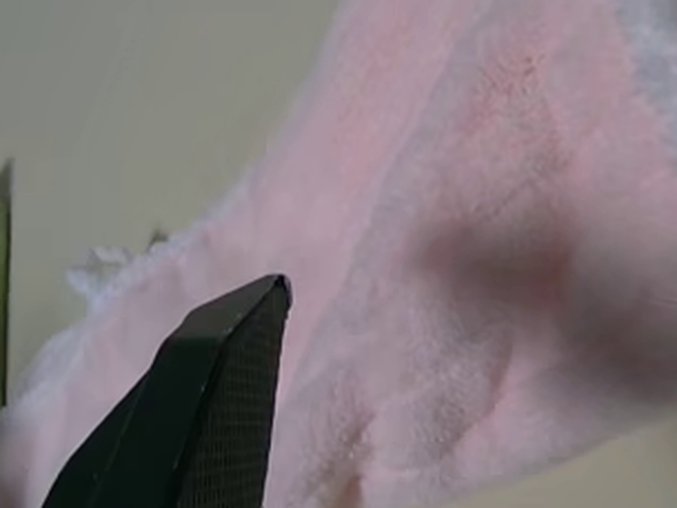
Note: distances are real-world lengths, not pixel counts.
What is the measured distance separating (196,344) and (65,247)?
353mm

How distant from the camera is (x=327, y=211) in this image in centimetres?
20.9

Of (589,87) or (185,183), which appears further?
(185,183)

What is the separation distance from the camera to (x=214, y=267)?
0.252m

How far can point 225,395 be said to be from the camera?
104 millimetres

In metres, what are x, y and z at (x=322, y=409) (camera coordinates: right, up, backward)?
(-0.003, -0.032, -0.180)

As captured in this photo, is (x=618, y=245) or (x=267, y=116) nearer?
(x=618, y=245)

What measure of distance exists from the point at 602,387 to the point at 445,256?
37 mm

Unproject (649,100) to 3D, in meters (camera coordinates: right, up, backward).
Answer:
(0.044, 0.022, -0.120)

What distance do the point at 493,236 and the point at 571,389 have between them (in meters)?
0.029

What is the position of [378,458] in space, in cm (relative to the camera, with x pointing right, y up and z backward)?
(0.8, -4.0, -17.2)

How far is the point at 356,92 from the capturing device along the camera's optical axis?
0.643 feet

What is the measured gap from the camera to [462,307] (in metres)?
0.153

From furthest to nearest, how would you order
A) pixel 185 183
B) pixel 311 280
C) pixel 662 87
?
pixel 185 183 > pixel 311 280 > pixel 662 87

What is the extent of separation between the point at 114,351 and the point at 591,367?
7.88 inches

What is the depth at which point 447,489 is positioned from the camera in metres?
0.165

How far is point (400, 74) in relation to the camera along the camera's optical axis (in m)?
0.184

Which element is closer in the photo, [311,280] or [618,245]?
[618,245]

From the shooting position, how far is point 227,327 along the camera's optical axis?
0.111 meters

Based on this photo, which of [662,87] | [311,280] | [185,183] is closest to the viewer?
[662,87]

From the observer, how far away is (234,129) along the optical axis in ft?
0.986

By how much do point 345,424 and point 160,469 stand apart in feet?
0.297

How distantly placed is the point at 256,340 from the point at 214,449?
21 millimetres
